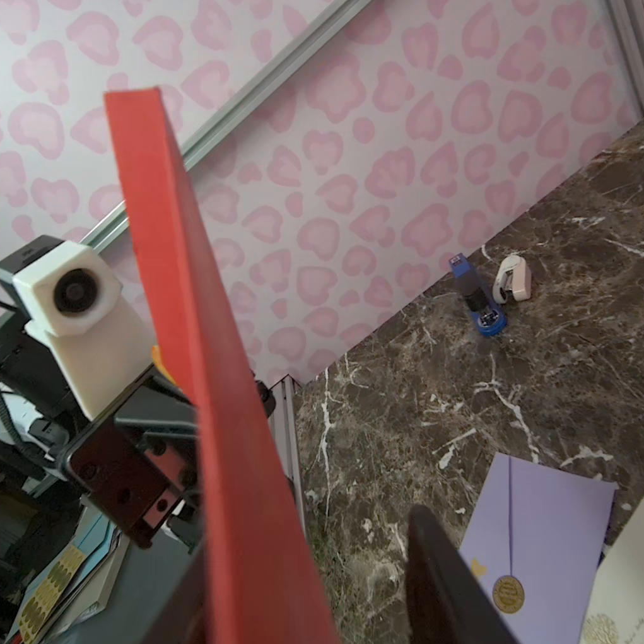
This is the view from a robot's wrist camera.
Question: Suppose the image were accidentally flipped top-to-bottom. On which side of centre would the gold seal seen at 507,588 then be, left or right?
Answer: right

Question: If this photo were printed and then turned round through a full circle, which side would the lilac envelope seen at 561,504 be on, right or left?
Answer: right

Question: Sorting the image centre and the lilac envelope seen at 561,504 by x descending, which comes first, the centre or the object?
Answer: the object

